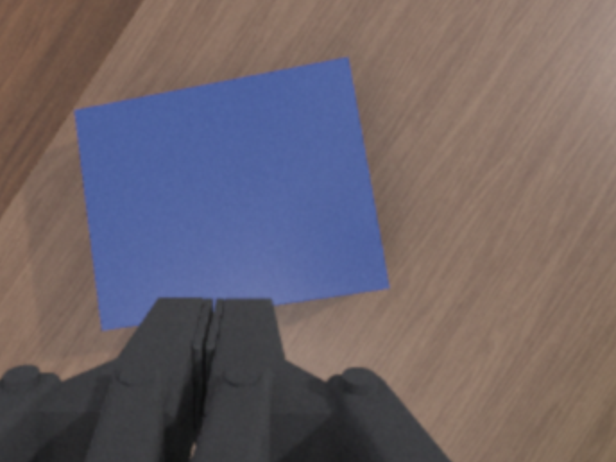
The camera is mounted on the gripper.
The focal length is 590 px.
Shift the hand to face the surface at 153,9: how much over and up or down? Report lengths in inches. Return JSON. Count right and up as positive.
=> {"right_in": -3.6, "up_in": 3.7}
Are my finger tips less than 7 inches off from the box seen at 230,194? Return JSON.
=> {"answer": false}
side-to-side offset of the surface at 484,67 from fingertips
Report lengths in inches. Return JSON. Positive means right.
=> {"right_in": 7.1}
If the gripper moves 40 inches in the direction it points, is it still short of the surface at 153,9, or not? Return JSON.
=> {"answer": false}
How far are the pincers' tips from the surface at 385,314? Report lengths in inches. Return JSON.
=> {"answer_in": 14.8}
